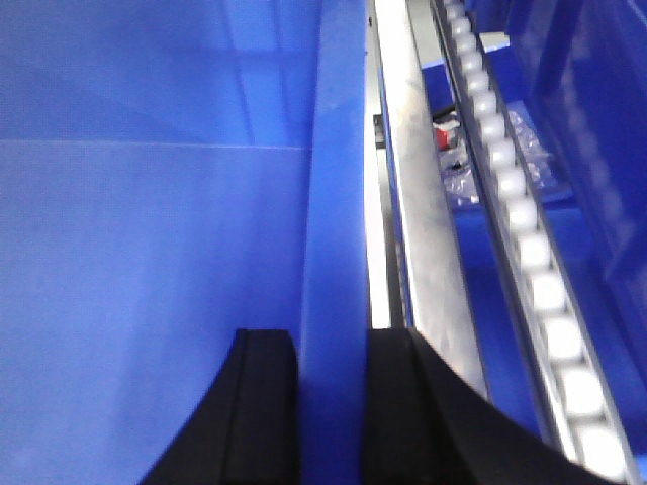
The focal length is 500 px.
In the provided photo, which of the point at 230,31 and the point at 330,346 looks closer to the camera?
the point at 330,346

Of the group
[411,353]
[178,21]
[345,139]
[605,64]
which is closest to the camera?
[411,353]

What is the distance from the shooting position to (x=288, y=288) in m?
0.293

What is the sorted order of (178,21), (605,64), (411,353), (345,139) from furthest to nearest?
(605,64)
(178,21)
(345,139)
(411,353)

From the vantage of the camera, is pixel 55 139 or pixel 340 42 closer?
pixel 340 42

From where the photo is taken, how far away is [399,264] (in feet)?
1.153

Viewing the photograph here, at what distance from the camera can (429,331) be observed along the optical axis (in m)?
0.311

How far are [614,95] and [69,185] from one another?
0.344 meters

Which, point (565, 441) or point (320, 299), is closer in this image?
point (320, 299)

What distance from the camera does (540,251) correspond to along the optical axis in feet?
1.217

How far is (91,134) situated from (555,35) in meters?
0.344

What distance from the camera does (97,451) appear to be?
0.817 ft

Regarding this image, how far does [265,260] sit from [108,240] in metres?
0.094

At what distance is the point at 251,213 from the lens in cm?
30.8

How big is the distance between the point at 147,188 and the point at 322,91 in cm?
19.4

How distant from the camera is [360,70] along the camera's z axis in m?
0.163

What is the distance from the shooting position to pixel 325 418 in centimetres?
9.4

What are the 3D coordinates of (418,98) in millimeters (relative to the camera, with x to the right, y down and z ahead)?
(88, -119, 466)

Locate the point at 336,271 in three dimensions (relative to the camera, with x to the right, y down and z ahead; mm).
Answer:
(3, 11, 117)

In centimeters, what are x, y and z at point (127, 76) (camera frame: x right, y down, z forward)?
(-11.3, -8.6, 28.8)

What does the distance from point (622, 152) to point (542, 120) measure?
131 mm

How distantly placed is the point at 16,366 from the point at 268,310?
0.138 m

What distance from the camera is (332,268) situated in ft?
0.385
